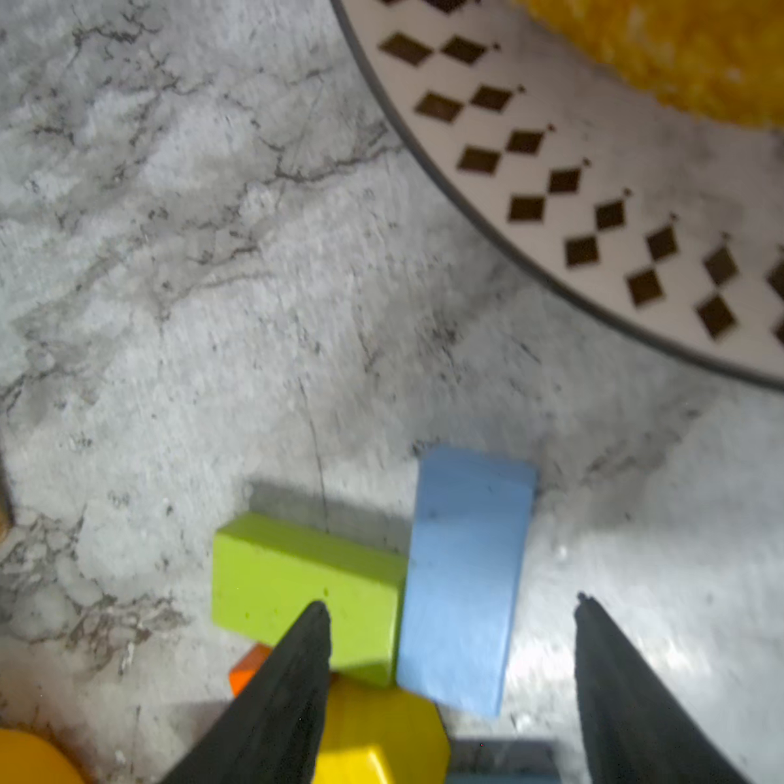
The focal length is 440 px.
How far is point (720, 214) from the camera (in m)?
0.08
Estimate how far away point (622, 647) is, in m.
0.08
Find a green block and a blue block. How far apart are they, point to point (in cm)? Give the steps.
Green block: at (279, 564), depth ≈ 12.4 cm
Blue block: at (475, 491), depth ≈ 10.6 cm
Gap in the image plane ≈ 6.0 cm
Depth gap = 12.4 − 10.6 = 1.8 cm
Straight-line distance = √(gap in the image plane² + depth gap²) = √(6.0² + 1.8²) = 6.3 cm
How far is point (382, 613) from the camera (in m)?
0.12
